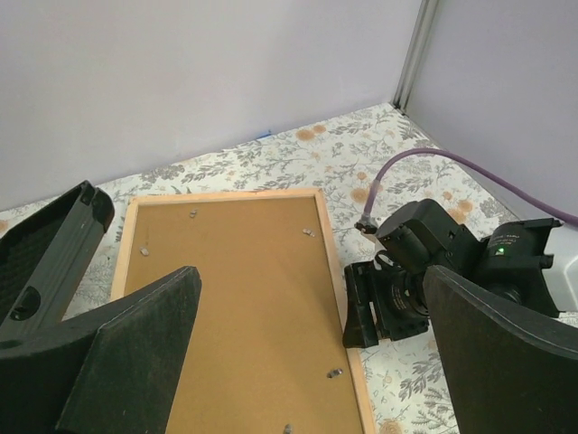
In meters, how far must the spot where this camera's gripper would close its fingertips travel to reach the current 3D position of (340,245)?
0.508

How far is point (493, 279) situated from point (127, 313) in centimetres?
31.4

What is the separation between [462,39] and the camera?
0.761 m

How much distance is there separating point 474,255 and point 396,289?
0.327ft

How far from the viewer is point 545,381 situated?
0.068 m

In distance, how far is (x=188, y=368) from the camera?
516mm

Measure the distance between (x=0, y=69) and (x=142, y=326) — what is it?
0.591 meters

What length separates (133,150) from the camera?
71.3 cm

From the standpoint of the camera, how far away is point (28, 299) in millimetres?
374

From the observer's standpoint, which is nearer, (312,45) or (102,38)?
(102,38)

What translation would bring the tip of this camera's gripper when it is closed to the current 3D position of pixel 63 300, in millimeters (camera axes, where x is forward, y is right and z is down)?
(257, -236, 64)

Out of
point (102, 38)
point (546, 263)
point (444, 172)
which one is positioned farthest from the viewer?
point (444, 172)

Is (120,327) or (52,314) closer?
(120,327)

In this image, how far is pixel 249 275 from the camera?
24.02 inches

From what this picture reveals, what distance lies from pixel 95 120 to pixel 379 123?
57.6 centimetres

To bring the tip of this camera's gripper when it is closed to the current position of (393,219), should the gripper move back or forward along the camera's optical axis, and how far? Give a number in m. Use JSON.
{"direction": "forward", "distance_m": 0.241}

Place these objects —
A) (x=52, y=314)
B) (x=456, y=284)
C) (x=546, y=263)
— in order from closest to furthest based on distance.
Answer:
(x=456, y=284), (x=546, y=263), (x=52, y=314)

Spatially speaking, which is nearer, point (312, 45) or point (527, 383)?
point (527, 383)

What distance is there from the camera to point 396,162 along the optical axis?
79.8 centimetres

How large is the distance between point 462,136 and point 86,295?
0.788 meters

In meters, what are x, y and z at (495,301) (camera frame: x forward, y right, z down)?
(0.098, 0.055, 0.022)

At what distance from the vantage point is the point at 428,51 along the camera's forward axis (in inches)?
33.38

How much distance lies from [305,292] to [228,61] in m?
0.412

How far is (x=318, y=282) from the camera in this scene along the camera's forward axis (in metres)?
0.603

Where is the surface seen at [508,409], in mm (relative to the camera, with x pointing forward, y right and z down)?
(82, 49, 43)

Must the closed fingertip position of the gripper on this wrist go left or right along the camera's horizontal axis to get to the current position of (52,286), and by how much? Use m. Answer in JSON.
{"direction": "left", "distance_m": 0.242}

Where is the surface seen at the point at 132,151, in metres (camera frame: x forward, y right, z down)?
(0.715, -0.277, -0.117)
